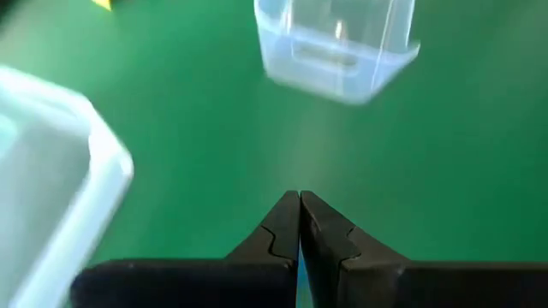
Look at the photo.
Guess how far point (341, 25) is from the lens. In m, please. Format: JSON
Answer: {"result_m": 0.304}
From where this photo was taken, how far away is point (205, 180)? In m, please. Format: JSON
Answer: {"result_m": 0.247}
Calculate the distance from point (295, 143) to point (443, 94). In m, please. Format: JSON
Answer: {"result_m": 0.167}
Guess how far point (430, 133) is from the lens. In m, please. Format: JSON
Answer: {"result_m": 0.274}
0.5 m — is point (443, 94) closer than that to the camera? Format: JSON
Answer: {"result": true}
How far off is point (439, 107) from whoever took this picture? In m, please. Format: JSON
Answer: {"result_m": 0.282}
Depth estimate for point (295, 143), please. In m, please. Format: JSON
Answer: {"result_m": 0.262}
